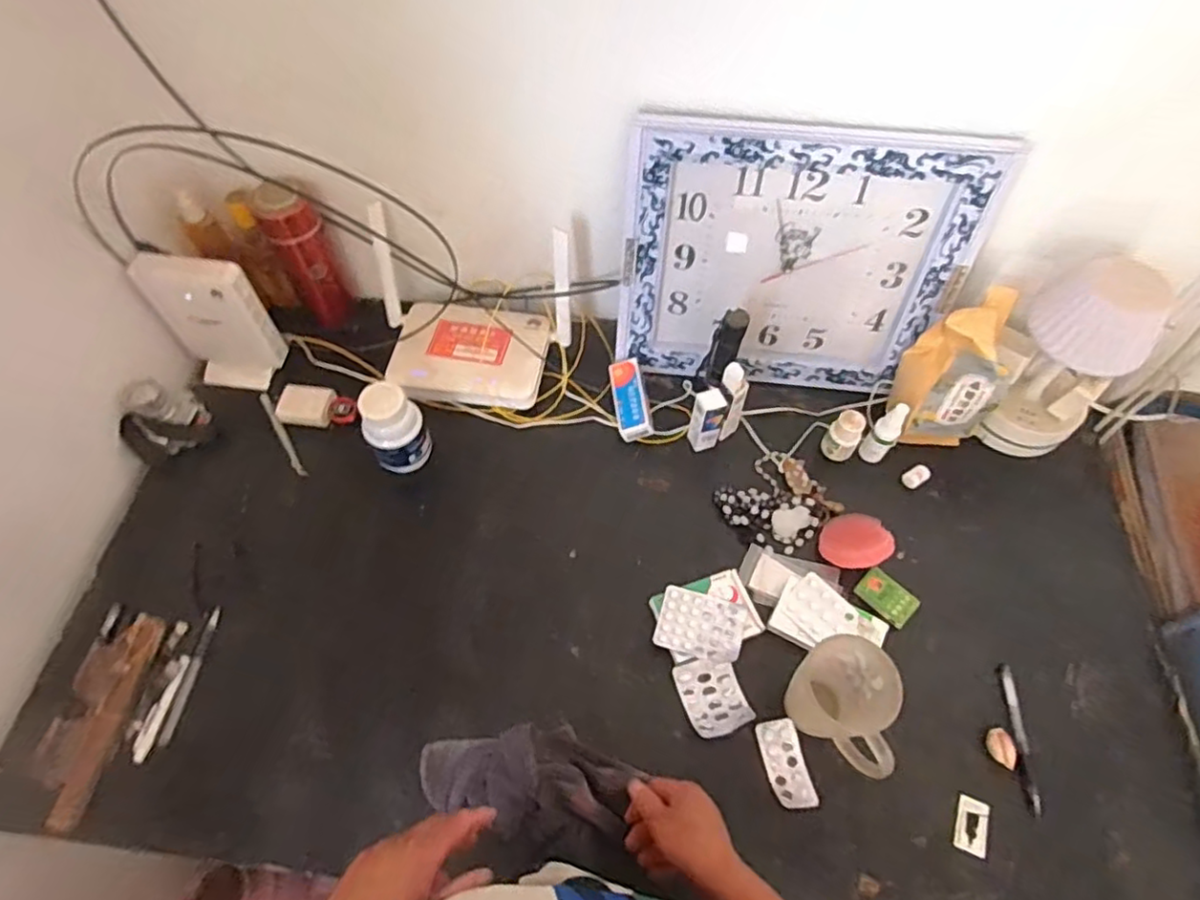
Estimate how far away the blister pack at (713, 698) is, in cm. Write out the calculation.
Endpoints: (693, 659), (729, 735)
Real size: about 8.3 cm
Size in the image = sqrt((729 - 693)^2 + (735 - 659)^2) = 84 px
Focal length: about 650 px
Depth = focal length * real size / size in the image = 650 * 8.3 / 84 = 64.2 cm
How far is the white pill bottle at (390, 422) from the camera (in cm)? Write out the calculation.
Endpoints: (376, 381), (410, 473)
Real size: about 11.3 cm
Size in the image = sqrt((410 - 376)^2 + (473 - 381)^2) = 98 px
Depth = focal length * real size / size in the image = 650 * 11.3 / 98 = 74.9 cm
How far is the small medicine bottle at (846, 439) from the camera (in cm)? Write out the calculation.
Endpoints: (857, 410), (829, 460)
Real size: about 6.8 cm
Size in the image = sqrt((857 - 829)^2 + (460 - 410)^2) = 57 px
Depth = focal length * real size / size in the image = 650 * 6.8 / 57 = 77.5 cm
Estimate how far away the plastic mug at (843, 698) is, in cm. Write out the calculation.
Endpoints: (786, 689), (895, 763)
Real size: about 12.2 cm
Size in the image = sqrt((895 - 786)^2 + (763 - 689)^2) = 132 px
Depth = focal length * real size / size in the image = 650 * 12.2 / 132 = 60.1 cm
